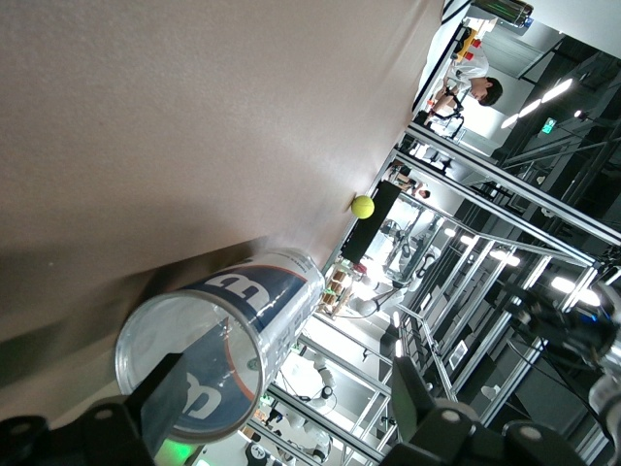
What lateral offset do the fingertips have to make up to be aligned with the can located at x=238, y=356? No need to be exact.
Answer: 3 cm to the left, approximately.
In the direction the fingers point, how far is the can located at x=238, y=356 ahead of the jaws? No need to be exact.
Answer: 5 cm more.
